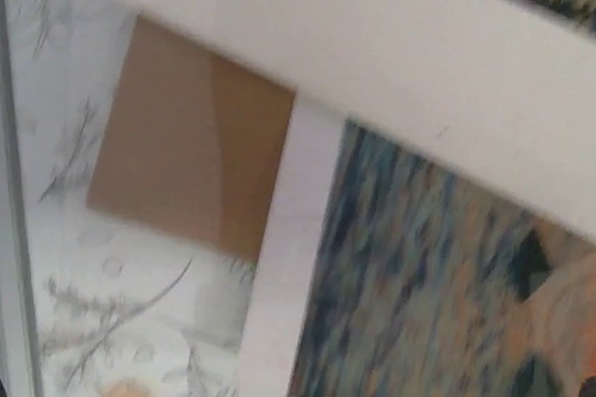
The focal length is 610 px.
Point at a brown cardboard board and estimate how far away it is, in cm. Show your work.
Position in the image: (191, 150)
Opposite edges: (168, 233), (221, 57)
Apparent span = sqrt((221 - 168)**2 + (233 - 57)**2) = 184 px
True span ~ 5.7 cm
Depth = focal length * true span / apparent span = 610 * 5.7 / 184 = 18.9 cm
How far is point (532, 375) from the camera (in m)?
0.171
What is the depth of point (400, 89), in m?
0.177
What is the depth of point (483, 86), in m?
0.174
